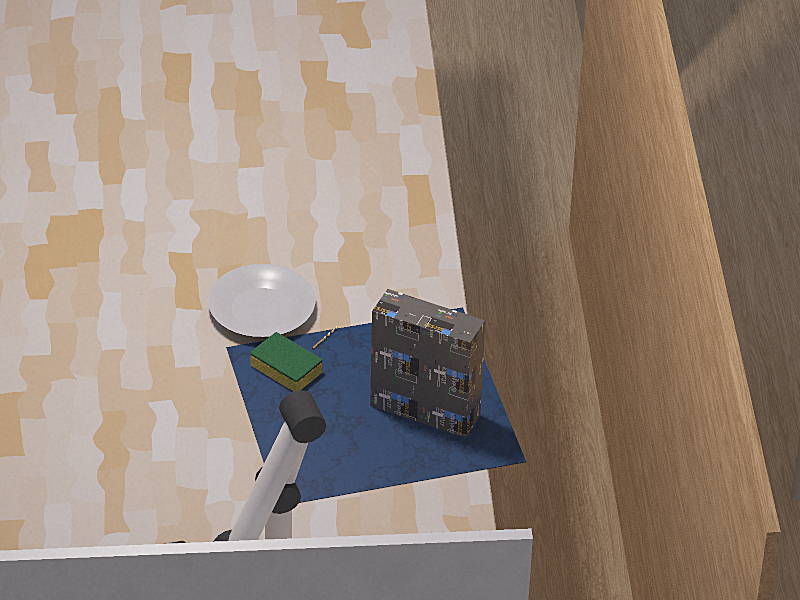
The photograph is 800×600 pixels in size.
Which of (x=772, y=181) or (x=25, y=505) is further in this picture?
(x=772, y=181)

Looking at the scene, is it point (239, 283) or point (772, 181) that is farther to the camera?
point (772, 181)

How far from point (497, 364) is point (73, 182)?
122.8 cm

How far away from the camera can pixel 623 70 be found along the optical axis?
5812 millimetres

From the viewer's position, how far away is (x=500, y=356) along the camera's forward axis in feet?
21.09

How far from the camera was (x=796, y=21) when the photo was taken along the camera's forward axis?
727.6cm

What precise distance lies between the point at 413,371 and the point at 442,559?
0.58m

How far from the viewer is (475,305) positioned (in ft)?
21.45

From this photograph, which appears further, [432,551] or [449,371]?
[449,371]

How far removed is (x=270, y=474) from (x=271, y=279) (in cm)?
76.1

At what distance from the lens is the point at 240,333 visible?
521.4 centimetres

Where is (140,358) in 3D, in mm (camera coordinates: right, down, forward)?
(-433, 98, 5199)

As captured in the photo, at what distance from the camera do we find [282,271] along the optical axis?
209.98 inches

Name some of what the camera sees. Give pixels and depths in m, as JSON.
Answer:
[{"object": "box", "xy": [427, 362], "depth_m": 5.000}]

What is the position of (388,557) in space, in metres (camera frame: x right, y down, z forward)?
(-0.017, 0.372, 4.498)

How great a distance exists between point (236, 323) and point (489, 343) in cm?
128.6

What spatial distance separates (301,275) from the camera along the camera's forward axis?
17.461 feet

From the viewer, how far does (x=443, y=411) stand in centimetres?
505.7
